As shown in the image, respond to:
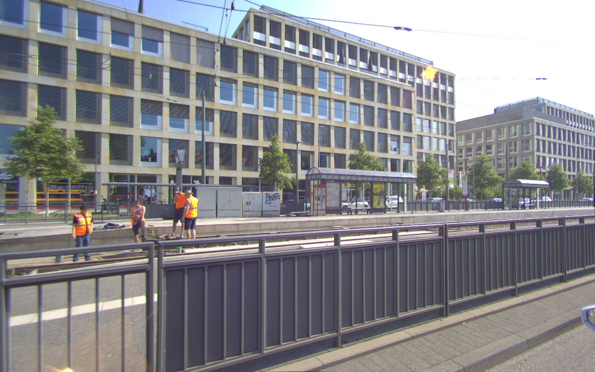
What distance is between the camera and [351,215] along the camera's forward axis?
16.3m

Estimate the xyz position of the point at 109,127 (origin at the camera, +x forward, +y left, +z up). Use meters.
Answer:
(29.78, 18.60, 5.66)

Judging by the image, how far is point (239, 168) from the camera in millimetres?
36259

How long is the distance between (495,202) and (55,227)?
3521cm

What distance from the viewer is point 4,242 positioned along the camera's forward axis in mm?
9737

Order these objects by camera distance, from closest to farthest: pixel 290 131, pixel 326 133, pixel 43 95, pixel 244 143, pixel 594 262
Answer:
pixel 594 262 < pixel 43 95 < pixel 244 143 < pixel 290 131 < pixel 326 133

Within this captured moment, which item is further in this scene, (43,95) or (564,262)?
(43,95)

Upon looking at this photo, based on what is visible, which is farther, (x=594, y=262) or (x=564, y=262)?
(x=594, y=262)

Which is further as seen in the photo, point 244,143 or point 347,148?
point 347,148

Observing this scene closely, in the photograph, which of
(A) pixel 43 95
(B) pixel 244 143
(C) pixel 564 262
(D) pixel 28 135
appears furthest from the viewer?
(B) pixel 244 143

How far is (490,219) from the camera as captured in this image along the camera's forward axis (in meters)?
21.0

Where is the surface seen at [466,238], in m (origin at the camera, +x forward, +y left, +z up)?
(8.22, -4.50, -1.30)

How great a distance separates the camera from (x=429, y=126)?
230 ft

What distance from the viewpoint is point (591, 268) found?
5.27m

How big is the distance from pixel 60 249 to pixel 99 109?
24.4 metres

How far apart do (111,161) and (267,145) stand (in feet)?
50.4

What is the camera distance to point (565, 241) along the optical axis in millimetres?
4843

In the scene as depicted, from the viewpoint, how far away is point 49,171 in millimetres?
21609

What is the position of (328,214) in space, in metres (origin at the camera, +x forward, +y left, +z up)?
(17.47, -1.61, -1.43)

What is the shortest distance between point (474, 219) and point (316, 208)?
10.6m

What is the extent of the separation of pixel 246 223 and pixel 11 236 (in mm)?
7766

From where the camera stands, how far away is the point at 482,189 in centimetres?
6055

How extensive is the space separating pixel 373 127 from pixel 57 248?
42.9 m
